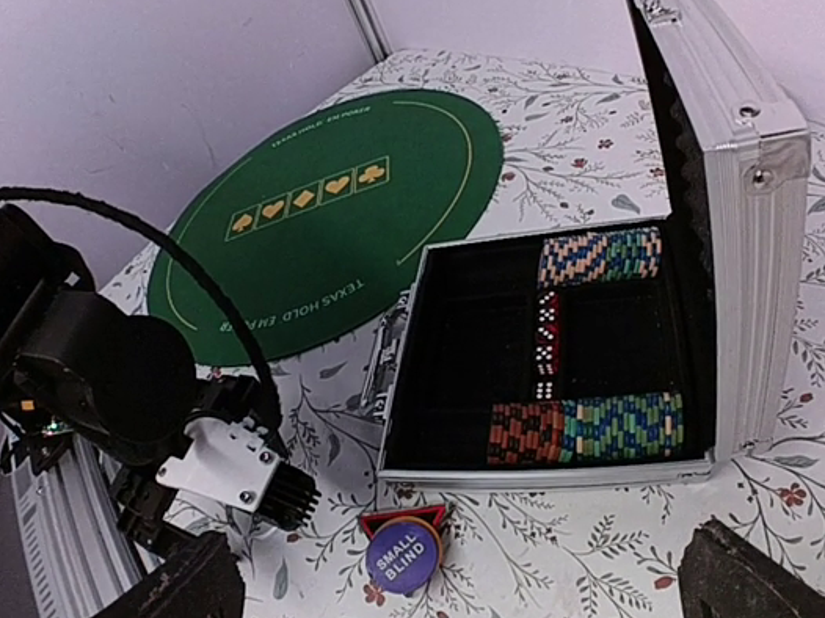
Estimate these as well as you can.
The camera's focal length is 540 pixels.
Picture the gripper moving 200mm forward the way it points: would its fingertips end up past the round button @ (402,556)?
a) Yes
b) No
a)
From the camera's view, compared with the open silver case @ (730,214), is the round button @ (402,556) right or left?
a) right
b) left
b)
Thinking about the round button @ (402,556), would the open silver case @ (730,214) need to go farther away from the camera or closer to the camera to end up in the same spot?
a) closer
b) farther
b)
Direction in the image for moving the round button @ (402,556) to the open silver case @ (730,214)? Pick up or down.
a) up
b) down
a)
